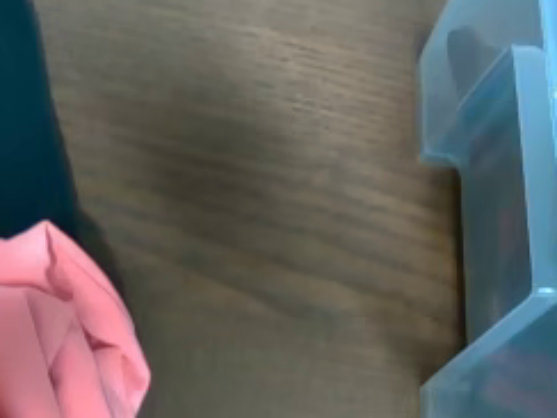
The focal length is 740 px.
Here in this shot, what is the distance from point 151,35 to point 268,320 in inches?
5.72

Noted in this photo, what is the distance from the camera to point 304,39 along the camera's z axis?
0.366m

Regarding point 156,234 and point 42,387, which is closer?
point 42,387

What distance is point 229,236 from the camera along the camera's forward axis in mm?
314

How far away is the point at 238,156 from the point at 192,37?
0.065 m

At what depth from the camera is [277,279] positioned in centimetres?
31.1

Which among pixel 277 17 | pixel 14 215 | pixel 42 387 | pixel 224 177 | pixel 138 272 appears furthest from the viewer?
pixel 277 17

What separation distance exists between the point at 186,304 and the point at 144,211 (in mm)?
44

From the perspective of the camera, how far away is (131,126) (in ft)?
1.062

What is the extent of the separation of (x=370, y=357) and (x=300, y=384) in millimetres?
32

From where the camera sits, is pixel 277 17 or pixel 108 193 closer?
pixel 108 193

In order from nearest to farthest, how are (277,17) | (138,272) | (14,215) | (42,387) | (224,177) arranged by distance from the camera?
(42,387) → (14,215) → (138,272) → (224,177) → (277,17)

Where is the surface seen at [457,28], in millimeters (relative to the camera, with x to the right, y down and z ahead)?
(76, -78, 334)

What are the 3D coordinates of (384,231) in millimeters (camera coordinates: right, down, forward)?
(45, 10, 333)

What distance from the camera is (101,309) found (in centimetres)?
24.9

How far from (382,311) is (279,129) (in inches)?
3.68

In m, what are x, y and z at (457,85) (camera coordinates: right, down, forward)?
(0.074, -0.052, 0.326)

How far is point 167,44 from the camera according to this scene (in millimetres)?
346

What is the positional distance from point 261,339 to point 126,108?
11.8cm

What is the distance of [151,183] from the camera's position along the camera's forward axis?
0.315m

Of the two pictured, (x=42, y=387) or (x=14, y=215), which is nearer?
(x=42, y=387)

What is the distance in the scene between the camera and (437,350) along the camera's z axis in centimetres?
31.7

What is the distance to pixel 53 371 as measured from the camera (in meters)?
0.229
